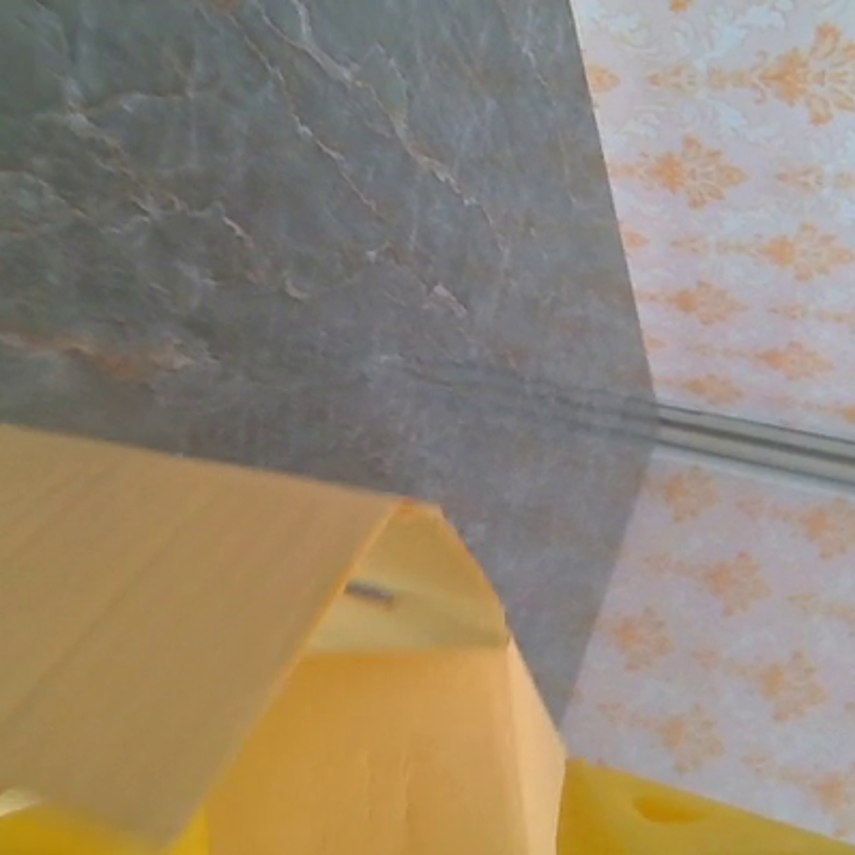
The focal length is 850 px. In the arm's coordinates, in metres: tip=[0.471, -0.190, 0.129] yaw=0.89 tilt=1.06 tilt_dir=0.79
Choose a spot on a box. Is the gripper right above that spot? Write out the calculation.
Box: pixel (381, 761)
Spot straight below the gripper: (335, 786)
Offset right in the image: about 0.008 m
Offset up in the image: about -0.003 m
Image right, in the arm's axes = (cos(yaw), sin(yaw)) = (cos(0.89), sin(0.89)) = (0.629, 0.777)
Image up, in the arm's axes = (-sin(yaw), cos(yaw)) = (-0.777, 0.629)
Move = offset right * image right + offset up * image up = 0.008 * (0.629, 0.777) + (-0.003) * (-0.777, 0.629) = (0.007, 0.004) m
Target = tip + move = (0.471, -0.190) + (0.007, 0.004) = (0.478, -0.186) m
Distance to move = sqrt(0.007^2 + 0.004^2) = 0.008 m
Lined up (within 0.02 m)? 0.008 < 0.02, so yes
